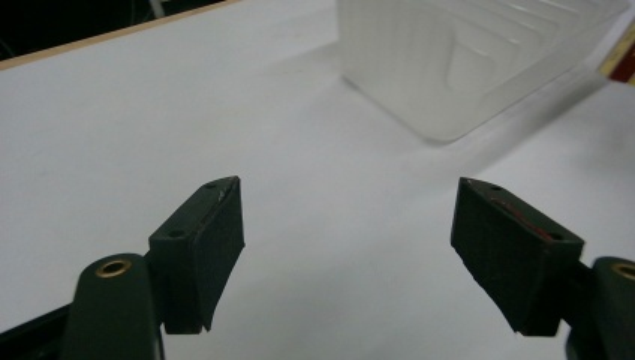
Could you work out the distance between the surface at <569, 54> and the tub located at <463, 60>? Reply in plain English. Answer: About 11.9 centimetres apart.
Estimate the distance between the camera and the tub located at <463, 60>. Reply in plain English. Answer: The tub located at <463, 60> sits about 21.6 centimetres away.
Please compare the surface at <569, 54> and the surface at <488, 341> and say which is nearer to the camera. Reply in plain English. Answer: The surface at <488, 341>, I think.
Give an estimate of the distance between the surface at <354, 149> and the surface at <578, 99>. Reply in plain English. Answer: Approximately 20.4 centimetres.
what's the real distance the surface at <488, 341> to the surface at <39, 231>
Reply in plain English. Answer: Around 26.9 centimetres, point to point.
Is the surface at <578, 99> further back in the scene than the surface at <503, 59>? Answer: yes
